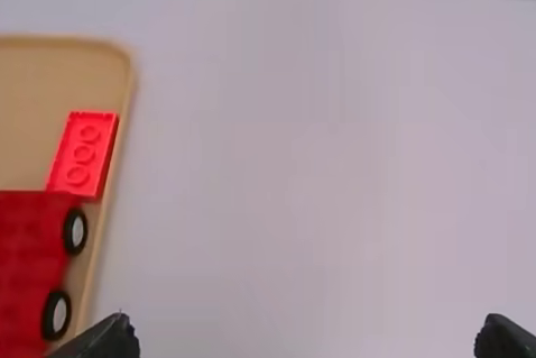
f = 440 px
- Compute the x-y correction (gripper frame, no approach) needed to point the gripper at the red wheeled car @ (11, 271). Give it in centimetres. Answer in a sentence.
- The alignment correction needed for the red wheeled car @ (11, 271) in the gripper's own frame is 15.5cm left and 7.2cm down.
